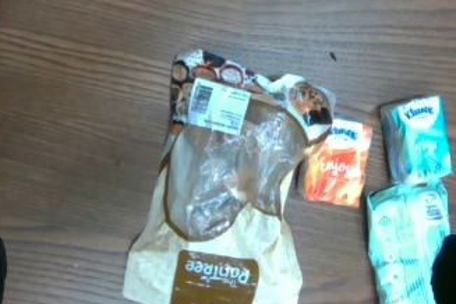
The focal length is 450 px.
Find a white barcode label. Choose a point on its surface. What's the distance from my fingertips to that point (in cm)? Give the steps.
Where the fingertips would meet: at (211, 255), depth ≈ 9.5 cm
White barcode label: at (218, 105), depth ≈ 37.8 cm
Ahead = object depth − fingertip depth = 37.8 − 9.5 = 28.3 cm
Right of the fingertips ≈ 0.3 cm
Down from the fingertips ≈ -2.5 cm
Straight-line distance = √(ahead² + right² + down²) = √(28.3² + 0.3² + (-2.5)²) = 28.4 cm
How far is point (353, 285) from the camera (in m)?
0.419
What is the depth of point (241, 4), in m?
0.411
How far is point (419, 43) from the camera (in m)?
0.427
